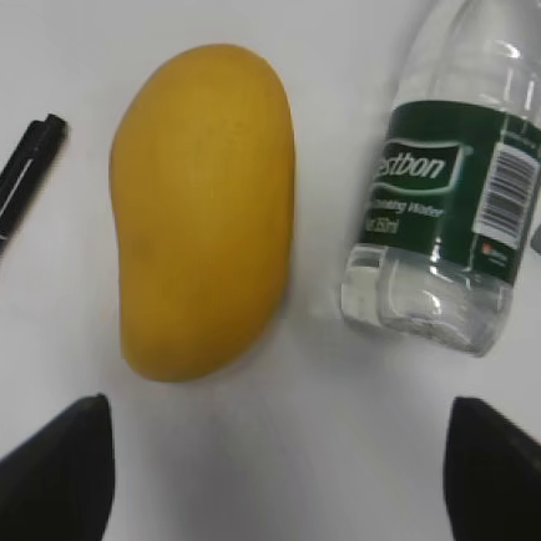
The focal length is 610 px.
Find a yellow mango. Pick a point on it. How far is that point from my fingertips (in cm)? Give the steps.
Where the fingertips would meet: at (278, 457), depth: about 12.0 cm
Yellow mango: at (202, 168), depth: about 19.1 cm
Ahead = object depth - fingertip depth = 19.1 - 12.0 = 7.1 cm
Right of the fingertips: about -2.2 cm
Down from the fingertips: about -6.9 cm
Straight-line distance = sqrt(ahead^2 + right^2 + down^2) = sqrt(7.1^2 + (-2.2)^2 + (-6.9)^2) = 10.1 cm
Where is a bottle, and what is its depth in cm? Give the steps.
Position in the image: (431, 268)
Edge pixels: (386, 140), (539, 183)
Span in the image = sqrt((539 - 386)^2 + (183 - 140)^2) = 159 px
Physical span: about 5.4 cm
Distance = focal length * physical span / span in the image = 610 * 5.4 / 159 = 20.7 cm
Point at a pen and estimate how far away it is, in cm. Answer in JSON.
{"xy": [8, 200], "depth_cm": 22.8}
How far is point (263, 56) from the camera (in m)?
0.251
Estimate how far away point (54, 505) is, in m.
0.093
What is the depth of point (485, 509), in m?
0.100
